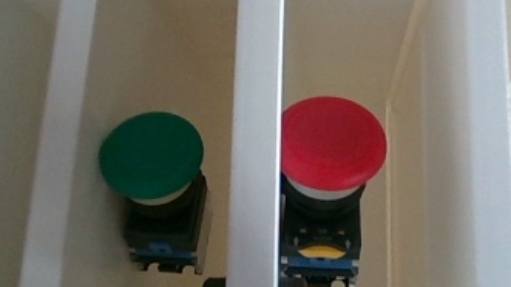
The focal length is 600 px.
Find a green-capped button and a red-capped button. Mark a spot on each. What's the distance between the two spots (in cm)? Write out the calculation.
Green-capped button: at (152, 156), depth ≈ 21.9 cm
Red-capped button: at (334, 142), depth ≈ 20.8 cm
Offset across the image ≈ 6.6 cm
Depth offset = 21.9 - 20.8 = 1.1 cm
Total distance = sqrt(offset across the image^2 + depth offset^2) = sqrt(6.6^2 + 1.1^2) = 6.7 cm
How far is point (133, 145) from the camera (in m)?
0.220
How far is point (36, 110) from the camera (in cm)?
30.0
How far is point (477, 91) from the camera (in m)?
0.176
